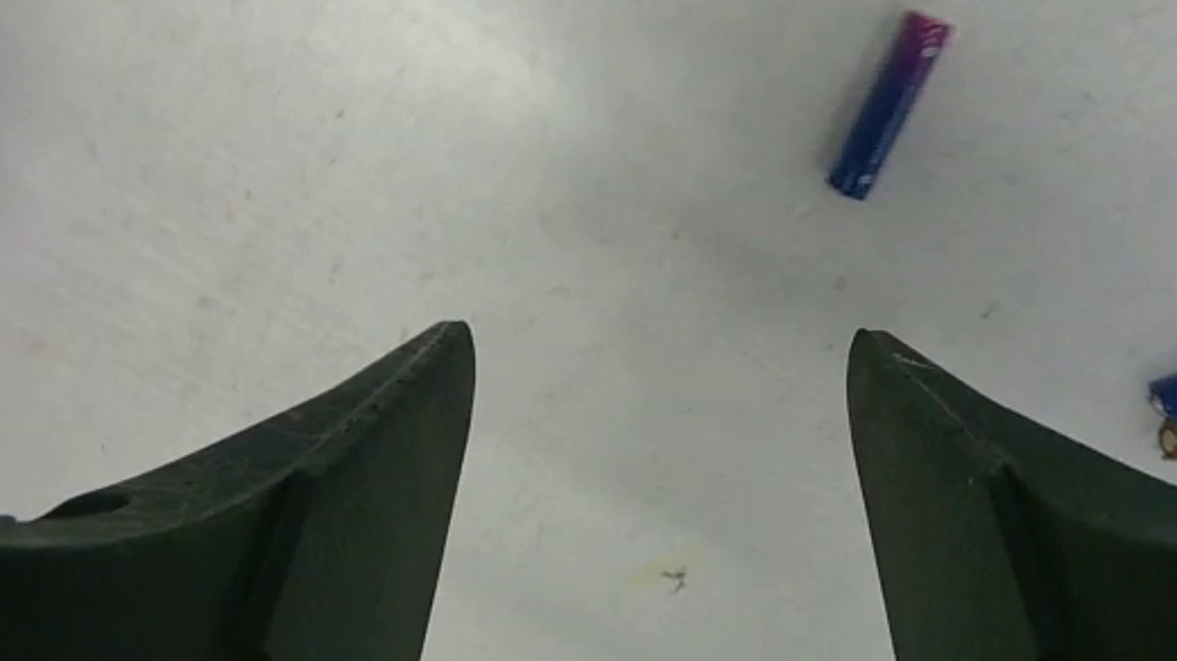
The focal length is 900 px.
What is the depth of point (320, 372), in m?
0.237
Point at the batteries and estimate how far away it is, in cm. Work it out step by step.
Location: (888, 102)
Edges: (844, 192), (932, 16)
Apparent size = sqrt((932 - 844)^2 + (192 - 16)^2) = 197 px
Real size: about 4.3 cm
Distance = focal length * real size / apparent size = 900 * 4.3 / 197 = 19.6 cm
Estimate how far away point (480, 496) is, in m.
0.249
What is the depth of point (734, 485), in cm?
24.4
